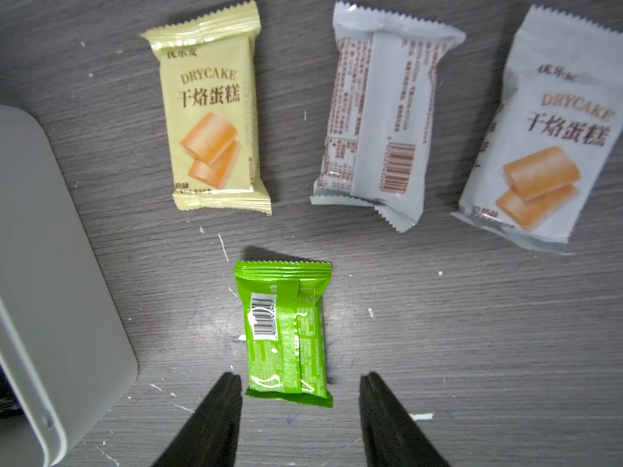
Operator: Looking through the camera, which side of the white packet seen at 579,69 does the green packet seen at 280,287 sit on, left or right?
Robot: left
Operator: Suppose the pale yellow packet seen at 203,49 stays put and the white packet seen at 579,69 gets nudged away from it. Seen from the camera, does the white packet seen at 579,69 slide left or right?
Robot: right
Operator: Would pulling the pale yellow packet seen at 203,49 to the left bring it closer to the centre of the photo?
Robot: no
